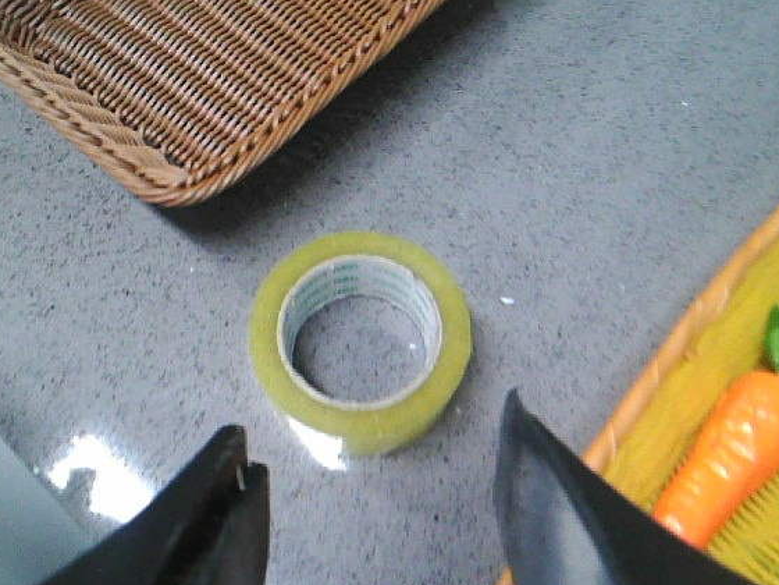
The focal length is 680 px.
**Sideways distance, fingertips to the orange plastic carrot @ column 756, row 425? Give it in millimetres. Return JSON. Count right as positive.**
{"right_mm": 180}

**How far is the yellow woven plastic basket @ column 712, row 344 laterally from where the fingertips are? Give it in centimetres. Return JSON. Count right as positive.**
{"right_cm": 16.6}

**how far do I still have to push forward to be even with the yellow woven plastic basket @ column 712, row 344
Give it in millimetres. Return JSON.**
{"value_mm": 210}

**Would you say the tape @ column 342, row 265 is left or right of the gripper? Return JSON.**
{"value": "left"}

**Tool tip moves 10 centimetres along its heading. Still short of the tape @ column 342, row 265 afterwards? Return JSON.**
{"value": true}

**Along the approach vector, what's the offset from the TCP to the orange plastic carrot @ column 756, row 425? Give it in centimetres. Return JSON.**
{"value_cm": 18.4}

